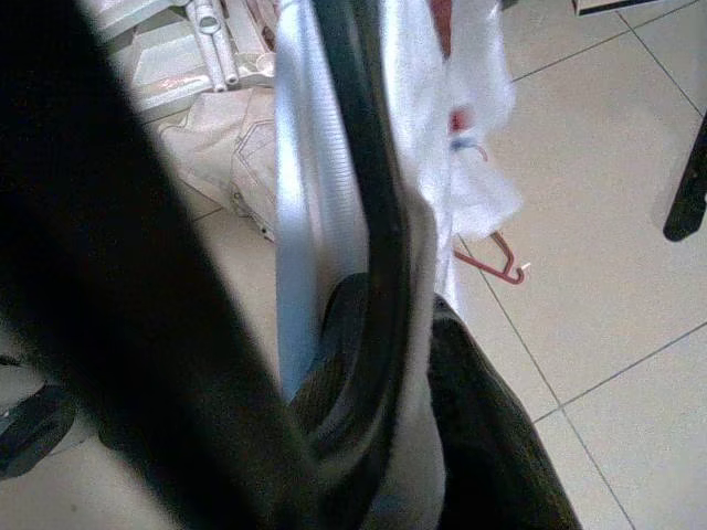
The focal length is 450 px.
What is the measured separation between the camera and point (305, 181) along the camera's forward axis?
101mm

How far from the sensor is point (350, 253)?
0.096 metres

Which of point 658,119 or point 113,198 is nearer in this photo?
point 113,198

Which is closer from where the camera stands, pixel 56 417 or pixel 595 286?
pixel 56 417

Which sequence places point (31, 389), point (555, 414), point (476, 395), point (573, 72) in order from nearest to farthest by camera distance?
1. point (476, 395)
2. point (31, 389)
3. point (555, 414)
4. point (573, 72)

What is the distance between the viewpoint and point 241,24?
854mm

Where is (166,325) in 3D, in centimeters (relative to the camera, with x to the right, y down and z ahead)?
(-4.3, 1.5, 10.4)

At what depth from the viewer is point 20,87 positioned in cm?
6.5

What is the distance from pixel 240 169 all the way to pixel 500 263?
483 millimetres

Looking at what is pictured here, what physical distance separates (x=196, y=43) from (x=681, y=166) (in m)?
0.956

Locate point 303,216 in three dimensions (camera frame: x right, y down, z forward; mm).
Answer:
(-11, -10, 100)

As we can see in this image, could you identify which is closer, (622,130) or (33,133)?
(33,133)

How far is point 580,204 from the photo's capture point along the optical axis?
81.1 cm

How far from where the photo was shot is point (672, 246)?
0.787 m

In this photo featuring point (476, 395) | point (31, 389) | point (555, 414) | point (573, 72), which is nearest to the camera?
point (476, 395)

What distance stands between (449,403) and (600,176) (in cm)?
90.5

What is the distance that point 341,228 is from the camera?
0.097 metres

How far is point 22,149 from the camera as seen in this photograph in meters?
0.082

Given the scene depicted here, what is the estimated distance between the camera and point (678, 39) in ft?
2.991

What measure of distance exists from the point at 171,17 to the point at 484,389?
3.349ft

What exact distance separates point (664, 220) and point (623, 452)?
0.413 m

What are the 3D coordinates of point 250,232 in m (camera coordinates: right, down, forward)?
(-0.181, -0.051, 0.796)

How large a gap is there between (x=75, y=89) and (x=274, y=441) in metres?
0.074
